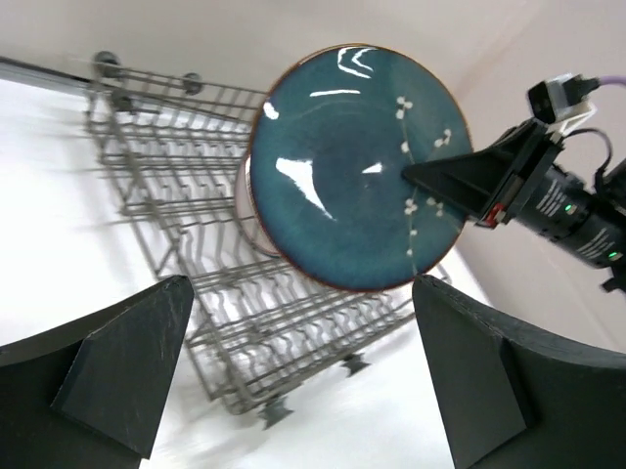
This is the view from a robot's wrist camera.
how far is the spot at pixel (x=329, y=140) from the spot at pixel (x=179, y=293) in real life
0.227 meters.
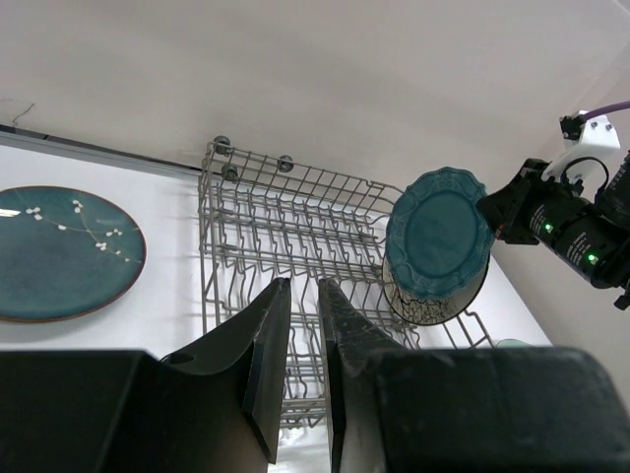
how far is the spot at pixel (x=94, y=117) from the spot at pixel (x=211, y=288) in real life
0.338 meters.
